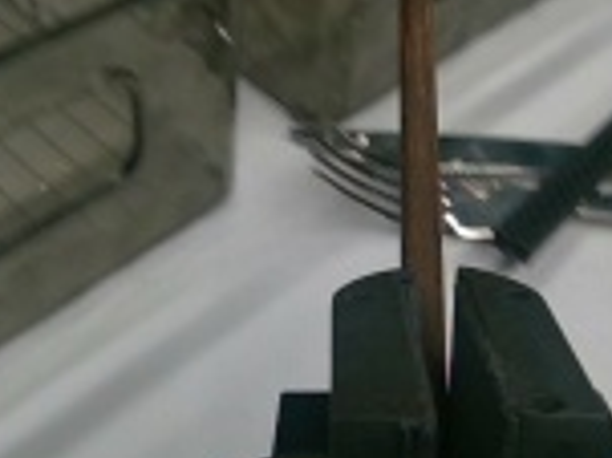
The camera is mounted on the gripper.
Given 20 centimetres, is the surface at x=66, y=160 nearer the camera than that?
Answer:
Nope.
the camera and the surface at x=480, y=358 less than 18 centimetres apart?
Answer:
Yep.
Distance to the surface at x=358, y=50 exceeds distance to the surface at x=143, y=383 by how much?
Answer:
Roughly 4.3 centimetres.
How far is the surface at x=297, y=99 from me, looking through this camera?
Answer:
It's 26.3 centimetres away.
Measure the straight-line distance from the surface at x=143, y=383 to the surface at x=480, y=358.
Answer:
My estimate is 13.7 centimetres.
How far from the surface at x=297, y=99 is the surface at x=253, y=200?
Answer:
roughly 3.6 centimetres
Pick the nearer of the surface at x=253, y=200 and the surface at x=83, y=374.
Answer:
The surface at x=83, y=374.
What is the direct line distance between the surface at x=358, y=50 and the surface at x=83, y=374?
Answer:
11.6 centimetres or so.
